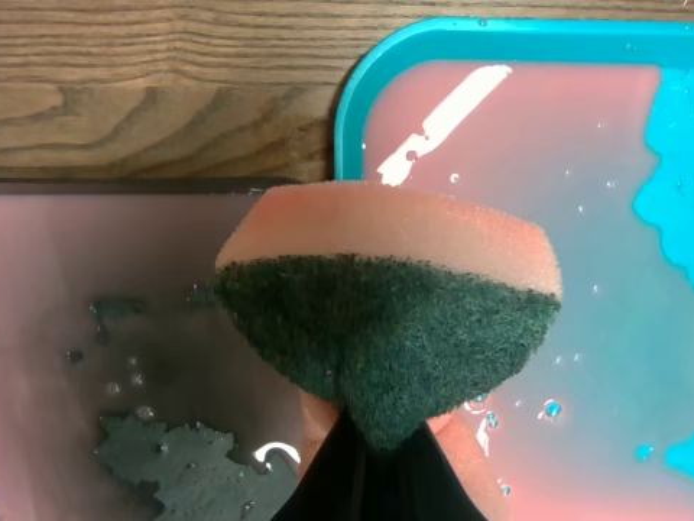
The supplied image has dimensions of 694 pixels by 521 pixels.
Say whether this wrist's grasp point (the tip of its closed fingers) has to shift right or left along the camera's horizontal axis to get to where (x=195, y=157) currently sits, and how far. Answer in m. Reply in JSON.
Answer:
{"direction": "left", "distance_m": 0.073}

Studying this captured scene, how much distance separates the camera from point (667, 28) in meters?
0.195

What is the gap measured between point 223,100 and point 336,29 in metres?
0.058

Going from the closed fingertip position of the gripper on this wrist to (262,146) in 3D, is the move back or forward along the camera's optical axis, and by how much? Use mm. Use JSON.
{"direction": "forward", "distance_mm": 120}

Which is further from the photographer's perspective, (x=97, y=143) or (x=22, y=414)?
(x=22, y=414)

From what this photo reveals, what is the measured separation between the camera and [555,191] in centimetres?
21.9

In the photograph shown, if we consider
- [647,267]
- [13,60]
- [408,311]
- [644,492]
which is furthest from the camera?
[644,492]

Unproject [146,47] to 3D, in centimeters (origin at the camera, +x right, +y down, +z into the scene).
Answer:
(-8.5, -9.1, 20.5)

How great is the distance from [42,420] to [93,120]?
0.145 metres

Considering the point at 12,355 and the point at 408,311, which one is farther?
the point at 12,355

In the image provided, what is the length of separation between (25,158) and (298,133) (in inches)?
4.70

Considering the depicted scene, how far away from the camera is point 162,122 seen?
21.2 cm

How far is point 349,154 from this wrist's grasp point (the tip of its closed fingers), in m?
0.135

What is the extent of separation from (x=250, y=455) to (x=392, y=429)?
191mm

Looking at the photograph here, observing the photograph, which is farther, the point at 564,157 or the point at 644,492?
the point at 644,492

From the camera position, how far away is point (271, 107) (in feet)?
0.693

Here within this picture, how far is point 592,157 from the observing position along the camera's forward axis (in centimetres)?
21.6

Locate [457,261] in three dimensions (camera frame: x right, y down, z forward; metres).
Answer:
(0.017, 0.000, 0.070)

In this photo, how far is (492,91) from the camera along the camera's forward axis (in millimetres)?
209

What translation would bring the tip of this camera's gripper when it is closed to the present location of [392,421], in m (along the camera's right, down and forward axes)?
(0.002, -0.008, -0.020)

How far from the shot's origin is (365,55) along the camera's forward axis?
20.8 centimetres

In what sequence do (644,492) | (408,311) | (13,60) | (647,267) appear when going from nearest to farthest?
1. (408,311)
2. (13,60)
3. (647,267)
4. (644,492)

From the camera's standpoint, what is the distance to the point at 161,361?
0.232 m

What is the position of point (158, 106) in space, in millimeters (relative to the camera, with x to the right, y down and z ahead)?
(-82, -67, 210)

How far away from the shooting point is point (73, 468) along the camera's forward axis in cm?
24.2

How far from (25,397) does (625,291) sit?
0.300 metres

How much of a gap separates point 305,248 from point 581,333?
20.9 cm
